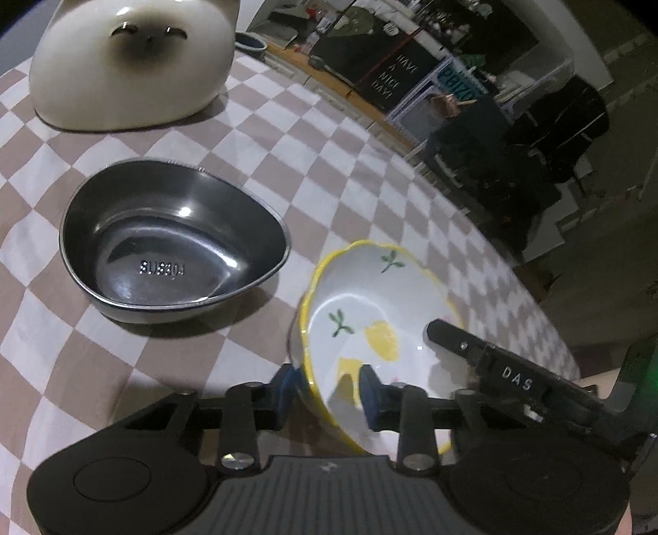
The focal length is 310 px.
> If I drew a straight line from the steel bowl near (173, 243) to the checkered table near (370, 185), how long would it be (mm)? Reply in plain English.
A straight line from the steel bowl near (173, 243) to the checkered table near (370, 185) would be 223 millimetres long.
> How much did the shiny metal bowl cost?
Can't tell from the photo.
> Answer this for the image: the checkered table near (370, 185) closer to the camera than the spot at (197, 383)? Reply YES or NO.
NO
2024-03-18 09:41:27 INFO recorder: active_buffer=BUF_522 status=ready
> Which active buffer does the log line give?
The active buffer is BUF_522.
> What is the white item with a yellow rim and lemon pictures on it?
A bowl.
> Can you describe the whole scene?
A black gripper reaches over a table with a checkered pattern, with its jaws around a white bowl that has a yellow rim and lemon designs. A shiny metal bowl sits nearby, and a rounded cream object with a sleepy face is behind it. The background shows a cluttered room with shelves and dark items.
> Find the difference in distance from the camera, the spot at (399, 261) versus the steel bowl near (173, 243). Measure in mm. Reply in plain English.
Relative to the steel bowl near (173, 243), the spot at (399, 261) is further back by 65 millimetres.
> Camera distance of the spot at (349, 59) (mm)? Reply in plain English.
The image puts the spot at (349, 59) at a depth of 1404 millimetres.
